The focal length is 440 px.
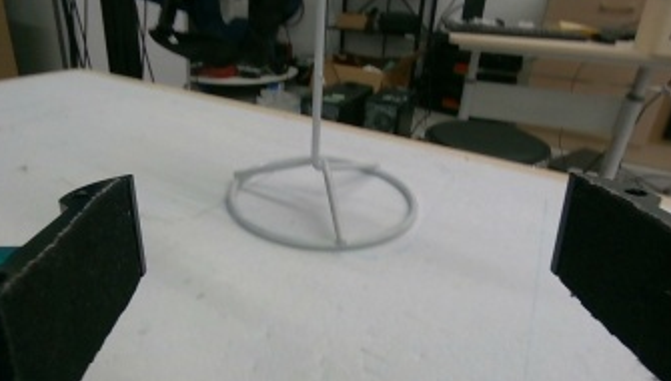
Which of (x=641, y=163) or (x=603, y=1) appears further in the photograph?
(x=641, y=163)

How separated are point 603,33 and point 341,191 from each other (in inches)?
58.25

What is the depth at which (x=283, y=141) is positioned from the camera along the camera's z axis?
1.389 feet

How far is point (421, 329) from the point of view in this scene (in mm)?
213

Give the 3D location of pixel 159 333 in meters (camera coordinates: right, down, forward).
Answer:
(-0.080, 0.065, 0.194)

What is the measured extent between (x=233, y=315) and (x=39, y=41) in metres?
2.414

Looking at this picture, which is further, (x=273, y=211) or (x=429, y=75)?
(x=429, y=75)

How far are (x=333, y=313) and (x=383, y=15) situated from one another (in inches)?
121.18

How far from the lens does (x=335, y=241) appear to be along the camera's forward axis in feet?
0.891

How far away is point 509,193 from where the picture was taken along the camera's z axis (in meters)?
0.357

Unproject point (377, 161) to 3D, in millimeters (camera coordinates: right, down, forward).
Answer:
(37, -26, 396)

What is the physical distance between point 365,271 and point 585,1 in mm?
2391

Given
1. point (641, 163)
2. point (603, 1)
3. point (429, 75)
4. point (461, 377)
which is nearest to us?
point (461, 377)

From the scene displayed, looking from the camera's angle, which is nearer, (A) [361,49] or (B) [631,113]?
(B) [631,113]

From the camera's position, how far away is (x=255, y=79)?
298.2 centimetres

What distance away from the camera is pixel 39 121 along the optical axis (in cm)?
42.6

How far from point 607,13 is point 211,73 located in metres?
2.294

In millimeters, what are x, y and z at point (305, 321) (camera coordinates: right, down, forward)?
(-15, 62, 210)

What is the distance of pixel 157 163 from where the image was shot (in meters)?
0.355

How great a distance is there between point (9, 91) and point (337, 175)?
458 mm

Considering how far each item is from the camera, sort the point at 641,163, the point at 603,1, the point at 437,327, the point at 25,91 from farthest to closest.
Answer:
the point at 641,163 → the point at 603,1 → the point at 25,91 → the point at 437,327

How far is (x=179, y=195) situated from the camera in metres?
0.309

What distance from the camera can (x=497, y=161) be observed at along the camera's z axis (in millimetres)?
429
